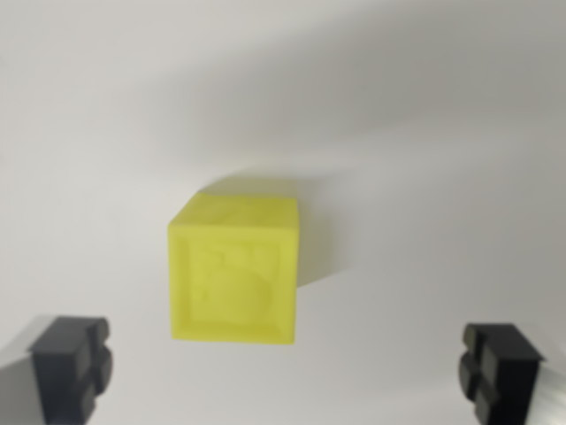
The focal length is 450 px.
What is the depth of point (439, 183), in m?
0.23
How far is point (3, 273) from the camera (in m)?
0.25
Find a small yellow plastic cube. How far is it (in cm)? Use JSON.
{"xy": [233, 243], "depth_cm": 18.8}
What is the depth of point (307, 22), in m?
0.21
